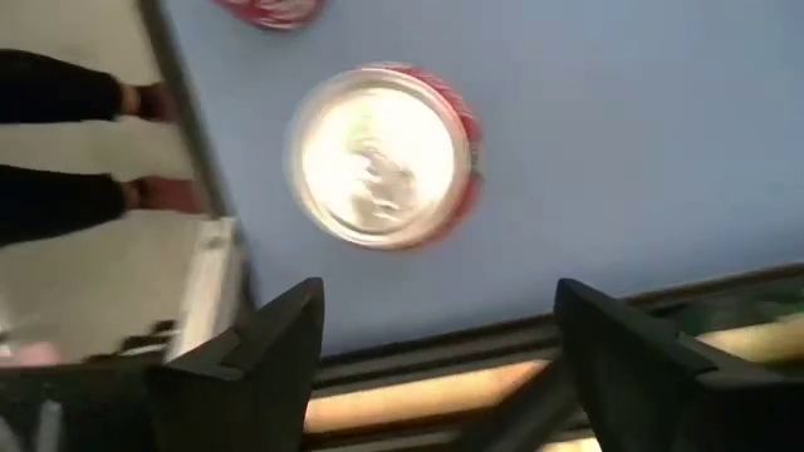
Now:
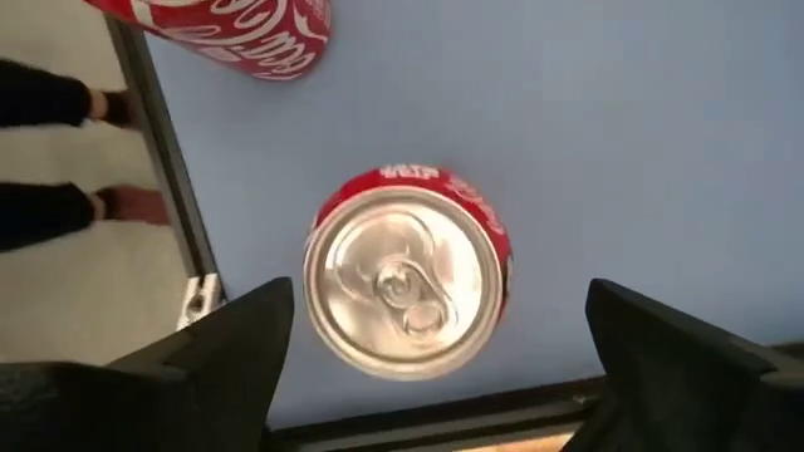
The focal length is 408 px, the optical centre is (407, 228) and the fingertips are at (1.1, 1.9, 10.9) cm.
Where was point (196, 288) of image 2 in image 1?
[214, 229]
